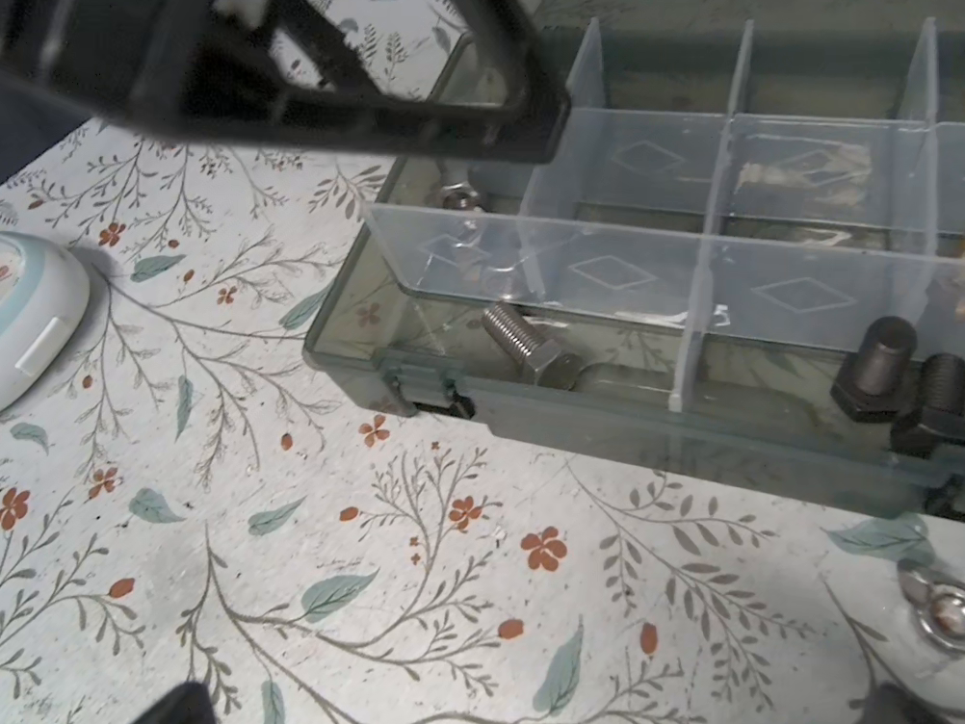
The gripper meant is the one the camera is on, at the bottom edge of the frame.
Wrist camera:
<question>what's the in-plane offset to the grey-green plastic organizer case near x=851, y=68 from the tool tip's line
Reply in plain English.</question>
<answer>The offset is 5.4 in right and 2.5 in up.</answer>
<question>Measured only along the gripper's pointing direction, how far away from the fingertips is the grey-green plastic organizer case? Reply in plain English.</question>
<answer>Looks like 9.9 in.</answer>
